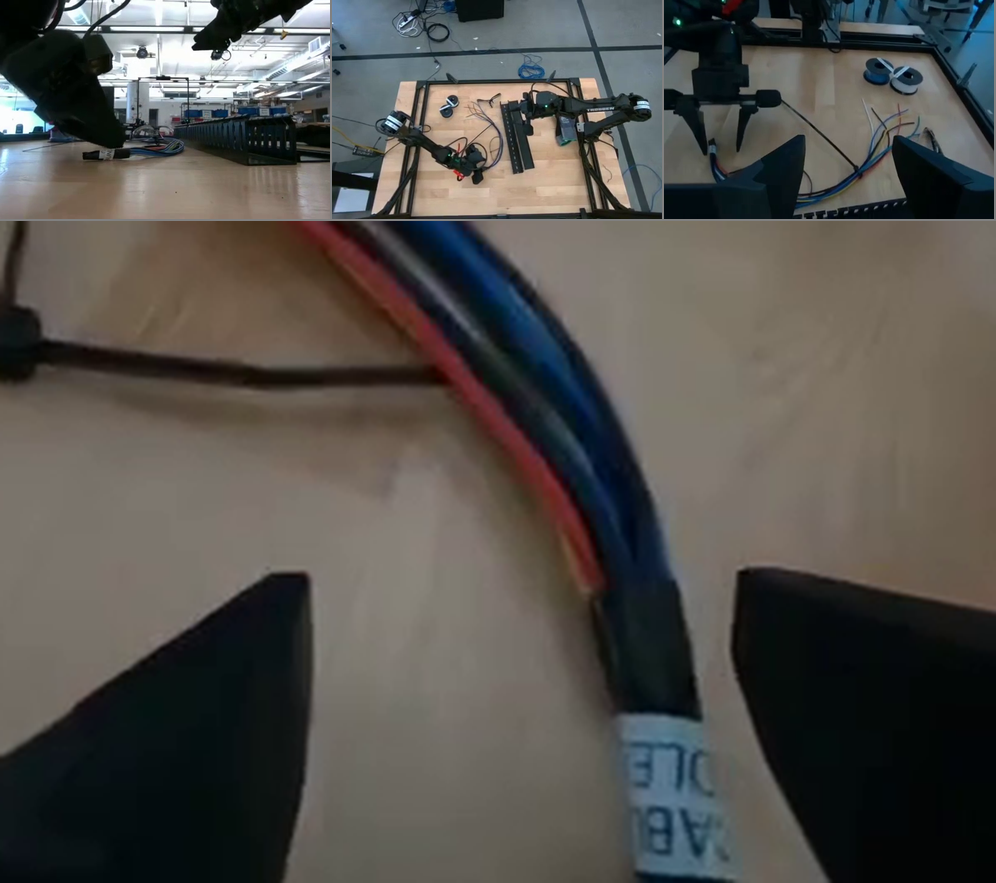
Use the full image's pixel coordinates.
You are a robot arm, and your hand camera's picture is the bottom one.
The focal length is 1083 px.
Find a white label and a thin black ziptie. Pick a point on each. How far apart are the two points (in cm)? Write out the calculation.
White label: at (661, 757), depth ≈ 11.8 cm
Thin black ziptie: at (8, 342), depth ≈ 12.7 cm
Difference across the image ≈ 8.8 cm
Depth difference = 12.7 − 11.8 = 0.9 cm
Total distance = √(difference across the image² + depth difference²) = √(8.8² + 0.9²) = 8.8 cm
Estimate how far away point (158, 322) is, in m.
0.136
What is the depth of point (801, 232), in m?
0.170
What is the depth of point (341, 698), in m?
0.118
